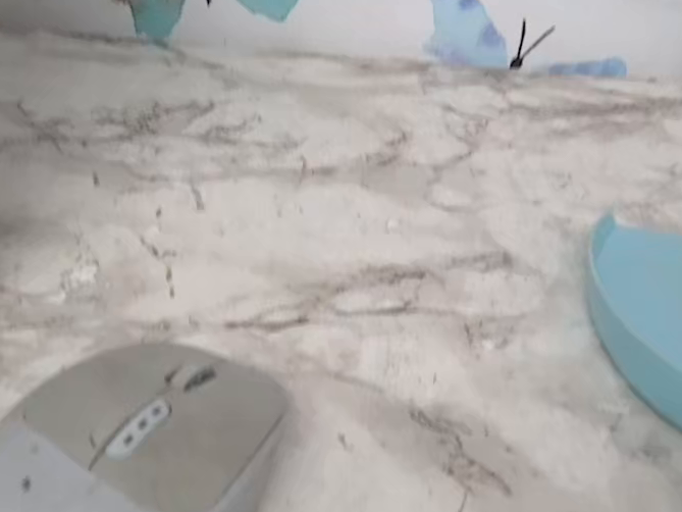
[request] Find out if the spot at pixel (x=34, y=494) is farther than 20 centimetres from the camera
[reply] No.
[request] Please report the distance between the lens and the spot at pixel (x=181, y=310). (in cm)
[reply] Approx. 25.2 centimetres.
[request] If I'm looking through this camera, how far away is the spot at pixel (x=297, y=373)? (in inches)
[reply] Approx. 9.2 inches.
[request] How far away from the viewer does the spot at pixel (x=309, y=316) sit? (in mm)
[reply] Approx. 255 millimetres.
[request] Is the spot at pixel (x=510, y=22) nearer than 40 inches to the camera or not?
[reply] Yes.
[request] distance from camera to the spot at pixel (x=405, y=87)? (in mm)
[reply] Approx. 417 millimetres.
